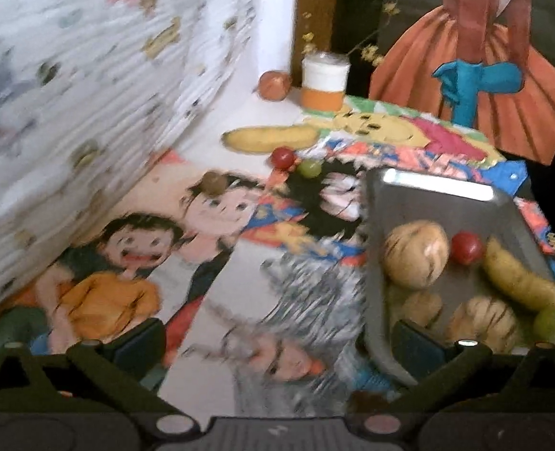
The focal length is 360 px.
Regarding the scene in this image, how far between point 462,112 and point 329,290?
82.6 centimetres

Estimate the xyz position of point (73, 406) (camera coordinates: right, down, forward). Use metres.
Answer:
(-0.042, 0.037, 0.057)

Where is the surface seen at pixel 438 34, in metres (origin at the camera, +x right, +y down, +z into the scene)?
(0.412, -0.495, 0.747)

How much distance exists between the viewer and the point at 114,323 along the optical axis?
0.223m

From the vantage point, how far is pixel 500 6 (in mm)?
642

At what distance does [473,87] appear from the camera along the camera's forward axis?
2.602 ft

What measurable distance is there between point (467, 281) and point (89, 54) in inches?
14.55

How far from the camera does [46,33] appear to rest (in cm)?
16.6

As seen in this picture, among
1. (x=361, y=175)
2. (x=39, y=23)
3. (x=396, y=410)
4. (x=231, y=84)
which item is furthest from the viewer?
(x=231, y=84)

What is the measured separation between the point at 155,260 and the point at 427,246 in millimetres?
220

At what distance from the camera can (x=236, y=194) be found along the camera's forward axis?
0.380 m

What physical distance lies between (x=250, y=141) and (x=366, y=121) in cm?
26.9

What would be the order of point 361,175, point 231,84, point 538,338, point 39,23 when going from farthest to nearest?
point 231,84, point 361,175, point 538,338, point 39,23

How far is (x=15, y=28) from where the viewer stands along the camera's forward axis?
0.141 metres

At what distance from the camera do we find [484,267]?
0.964 ft

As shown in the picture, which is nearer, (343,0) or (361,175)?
(361,175)

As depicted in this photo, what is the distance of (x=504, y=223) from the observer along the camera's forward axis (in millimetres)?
369

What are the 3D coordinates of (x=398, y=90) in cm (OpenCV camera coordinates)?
(32.7, -36.7, 86.9)

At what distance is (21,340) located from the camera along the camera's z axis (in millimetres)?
190

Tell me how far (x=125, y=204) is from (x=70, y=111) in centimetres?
13.8

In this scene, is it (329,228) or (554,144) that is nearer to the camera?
(329,228)

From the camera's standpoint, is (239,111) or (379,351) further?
(239,111)

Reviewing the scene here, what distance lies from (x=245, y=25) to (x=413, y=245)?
1.412 feet
